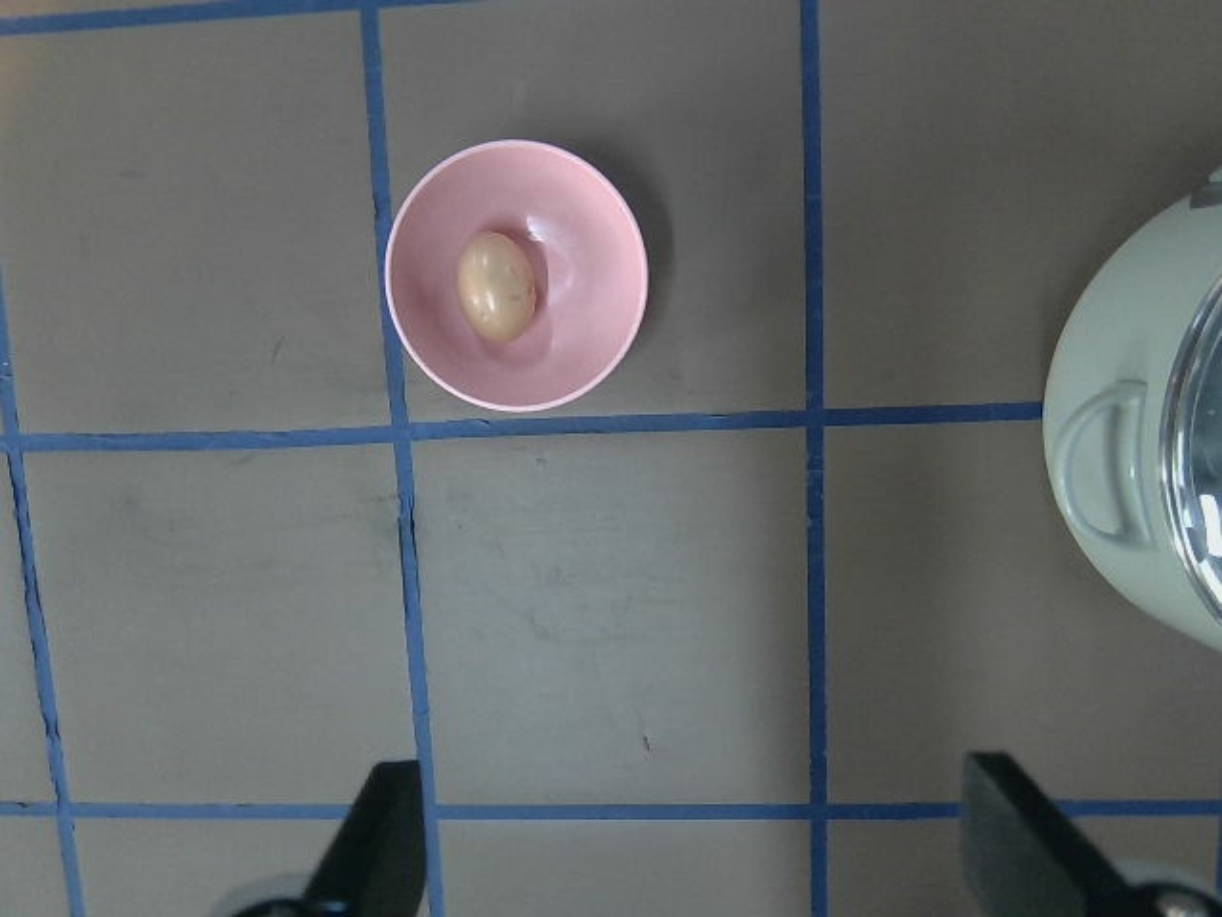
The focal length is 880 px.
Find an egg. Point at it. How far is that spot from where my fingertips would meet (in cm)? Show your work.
Where the fingertips would meet: pixel (684, 778), depth ≈ 16.0 cm
Egg: pixel (493, 268), depth ≈ 46.4 cm
Forward = object depth - fingertip depth = 46.4 - 16.0 = 30.4 cm
Right of the fingertips ≈ -7.8 cm
Down from the fingertips ≈ -15.7 cm
Straight-line distance = √(forward² + right² + down²) = √(30.4² + (-7.8)² + (-15.7)²) = 35.1 cm
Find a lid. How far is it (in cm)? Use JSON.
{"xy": [1194, 392], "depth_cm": 35.6}
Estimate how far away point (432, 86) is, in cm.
48.7
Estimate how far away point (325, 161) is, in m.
0.50
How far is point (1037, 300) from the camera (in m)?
0.48
